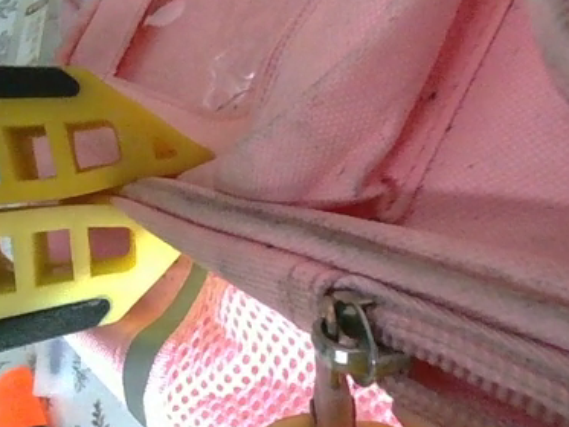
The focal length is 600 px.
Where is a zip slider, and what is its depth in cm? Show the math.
Position in the image: (347, 348)
Edge pixels: (324, 296), (377, 380)
Apparent size = sqrt((377 - 324)^2 + (380 - 296)^2) = 99 px
Physical size ≈ 1.3 cm
Distance = focal length * physical size / apparent size = 600 * 1.3 / 99 = 7.9 cm
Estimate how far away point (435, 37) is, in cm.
8.9
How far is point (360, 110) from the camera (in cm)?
9.1
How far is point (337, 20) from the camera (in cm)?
9.5
